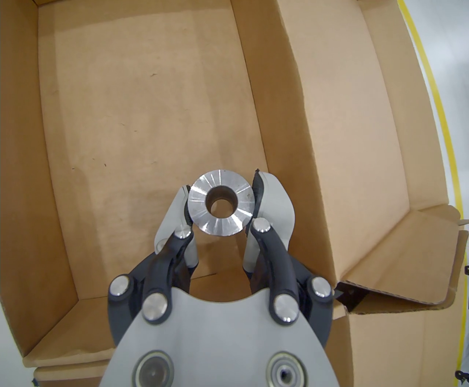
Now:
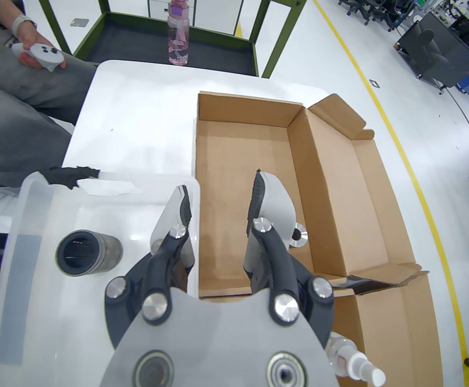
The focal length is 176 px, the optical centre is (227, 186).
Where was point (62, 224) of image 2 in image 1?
out of view
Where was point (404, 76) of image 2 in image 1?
out of view
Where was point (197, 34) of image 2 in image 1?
out of view
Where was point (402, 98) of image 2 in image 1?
out of view
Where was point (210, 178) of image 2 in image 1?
[68, 116]
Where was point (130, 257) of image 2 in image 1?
out of view
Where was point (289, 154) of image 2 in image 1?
[232, 33]
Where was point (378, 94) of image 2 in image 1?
out of view
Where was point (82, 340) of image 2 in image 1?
out of view
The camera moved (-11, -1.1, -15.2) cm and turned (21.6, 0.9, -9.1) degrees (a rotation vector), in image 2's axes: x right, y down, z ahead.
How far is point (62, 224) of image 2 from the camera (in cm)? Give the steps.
Match in image 1: out of view, so can't triangulate
Depth: about 25.5 cm
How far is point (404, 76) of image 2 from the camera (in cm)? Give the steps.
Match in image 1: out of view, so can't triangulate
Depth: about 205.4 cm
